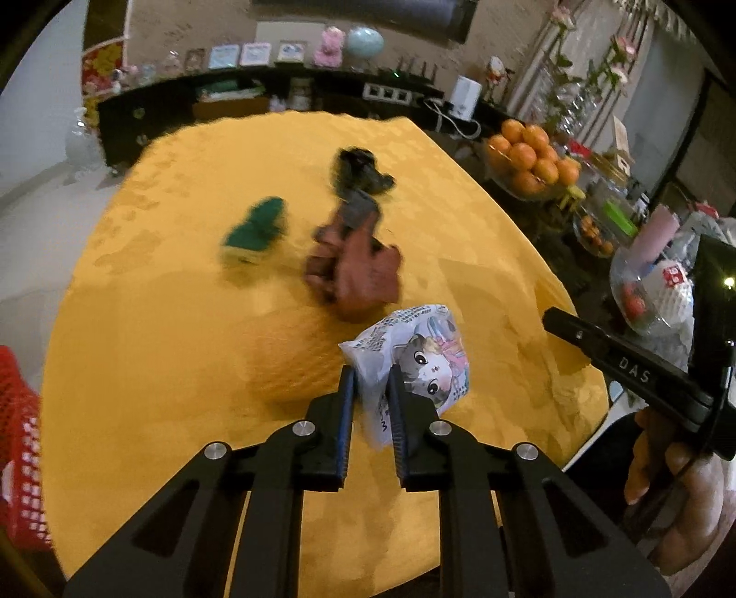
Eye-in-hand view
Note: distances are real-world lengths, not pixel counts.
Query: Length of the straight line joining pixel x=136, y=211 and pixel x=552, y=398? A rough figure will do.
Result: About 452mm.
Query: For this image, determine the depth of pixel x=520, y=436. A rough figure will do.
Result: About 168mm.
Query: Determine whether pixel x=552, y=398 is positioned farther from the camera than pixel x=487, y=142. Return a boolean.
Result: False
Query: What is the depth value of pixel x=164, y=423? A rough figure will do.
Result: About 126mm.
